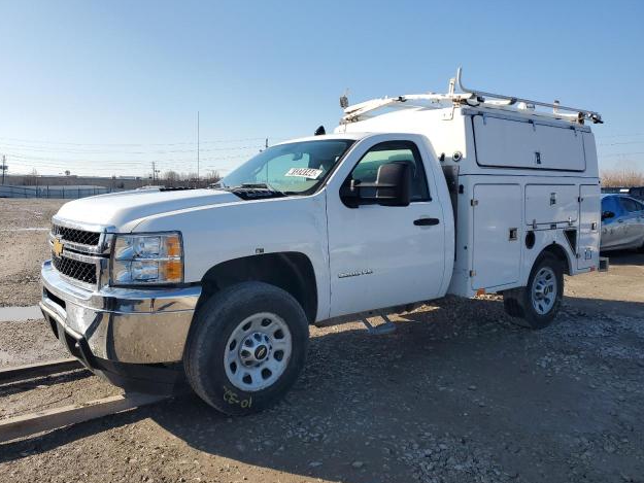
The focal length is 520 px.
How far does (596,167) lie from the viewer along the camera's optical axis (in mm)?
6921

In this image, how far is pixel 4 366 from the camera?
15.5ft

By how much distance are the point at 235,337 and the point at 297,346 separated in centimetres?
52

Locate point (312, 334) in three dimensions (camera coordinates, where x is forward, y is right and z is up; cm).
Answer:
(601, -11, -108)

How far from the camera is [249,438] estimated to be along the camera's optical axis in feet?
11.6

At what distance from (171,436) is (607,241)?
39.5ft

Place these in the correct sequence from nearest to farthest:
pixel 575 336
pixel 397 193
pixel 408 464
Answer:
pixel 408 464
pixel 397 193
pixel 575 336

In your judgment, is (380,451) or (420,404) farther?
(420,404)

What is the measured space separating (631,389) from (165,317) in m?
3.96

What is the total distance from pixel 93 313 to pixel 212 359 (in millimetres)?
820

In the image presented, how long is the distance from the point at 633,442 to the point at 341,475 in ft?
6.90

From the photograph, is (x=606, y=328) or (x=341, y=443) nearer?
(x=341, y=443)

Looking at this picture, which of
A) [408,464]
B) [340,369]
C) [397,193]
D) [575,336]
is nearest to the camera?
[408,464]

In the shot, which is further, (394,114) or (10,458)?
(394,114)

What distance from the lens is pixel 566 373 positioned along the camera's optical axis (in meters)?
4.86

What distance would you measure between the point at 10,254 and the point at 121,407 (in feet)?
29.4

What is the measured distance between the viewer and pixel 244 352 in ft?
12.2

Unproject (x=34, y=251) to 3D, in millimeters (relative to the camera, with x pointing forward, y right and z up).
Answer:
(11521, -6400, -230)

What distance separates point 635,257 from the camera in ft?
42.8

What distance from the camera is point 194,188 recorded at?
4401 mm

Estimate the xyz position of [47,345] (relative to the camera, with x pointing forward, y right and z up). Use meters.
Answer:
(5.34, -2.83, -1.07)

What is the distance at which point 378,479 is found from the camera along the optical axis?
306cm

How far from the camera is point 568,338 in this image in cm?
594
